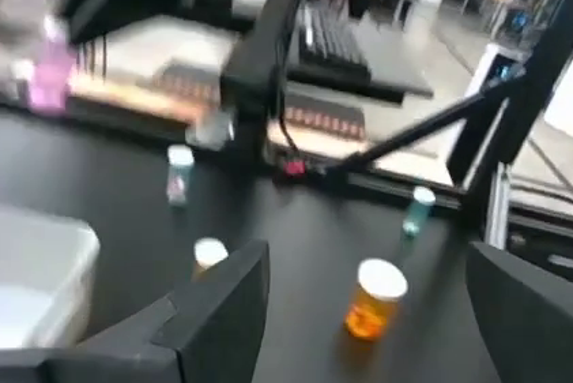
Input: Reading across the image the way English is read, which one comes earlier, the bottle near column 56, row 63 or the white cap near column 383, row 281?
Output: the bottle
Input: If your eyes travel up the frame, which of the bottle near column 56, row 63 or the white cap near column 383, row 281 is the final one they meet?
Output: the bottle
Input: A person stands opposite the camera, facing it. Is 'reach left from the white cap near column 383, row 281' the right advice for getting the bottle near column 56, row 63?
Output: no
